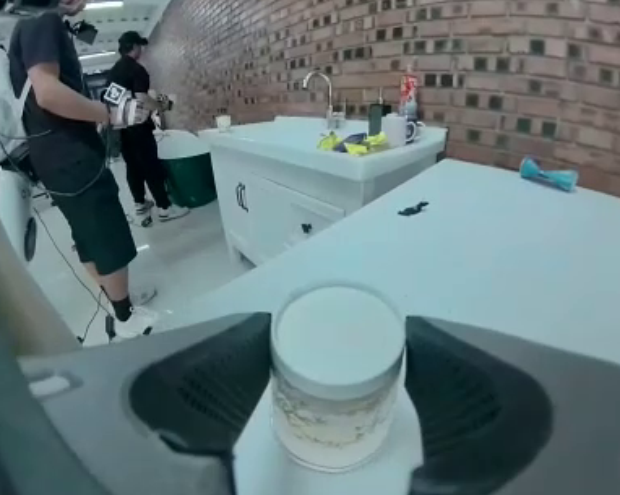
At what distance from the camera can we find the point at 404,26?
1.998 feet

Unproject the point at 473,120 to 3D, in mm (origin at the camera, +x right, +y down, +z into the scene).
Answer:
(541, -401, 623)

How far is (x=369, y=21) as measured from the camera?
690 mm

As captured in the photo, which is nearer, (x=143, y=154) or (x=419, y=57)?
(x=419, y=57)

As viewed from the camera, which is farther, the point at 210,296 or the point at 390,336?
the point at 210,296

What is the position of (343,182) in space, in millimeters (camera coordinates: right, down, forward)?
(77, -151, 550)

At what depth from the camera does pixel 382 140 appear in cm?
54.3

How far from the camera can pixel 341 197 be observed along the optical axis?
580 mm

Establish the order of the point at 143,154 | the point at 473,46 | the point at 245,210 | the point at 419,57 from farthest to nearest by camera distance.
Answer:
the point at 143,154, the point at 245,210, the point at 419,57, the point at 473,46

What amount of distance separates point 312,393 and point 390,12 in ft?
3.626

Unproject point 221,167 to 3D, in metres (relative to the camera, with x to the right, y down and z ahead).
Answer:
(-0.433, -0.367, 1.105)

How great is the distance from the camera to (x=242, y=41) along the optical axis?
1311mm

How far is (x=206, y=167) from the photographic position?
2.140 metres

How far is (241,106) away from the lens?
5.372 feet

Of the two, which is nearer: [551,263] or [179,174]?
[551,263]

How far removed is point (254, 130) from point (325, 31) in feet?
1.984

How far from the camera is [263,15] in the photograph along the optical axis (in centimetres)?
107.1

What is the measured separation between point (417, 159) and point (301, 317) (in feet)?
2.154

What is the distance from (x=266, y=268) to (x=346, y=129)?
3.013 ft

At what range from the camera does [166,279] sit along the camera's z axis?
4.508 ft

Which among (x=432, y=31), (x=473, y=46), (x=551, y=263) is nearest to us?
(x=551, y=263)

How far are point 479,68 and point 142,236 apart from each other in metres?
2.325

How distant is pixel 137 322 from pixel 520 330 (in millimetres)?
1425
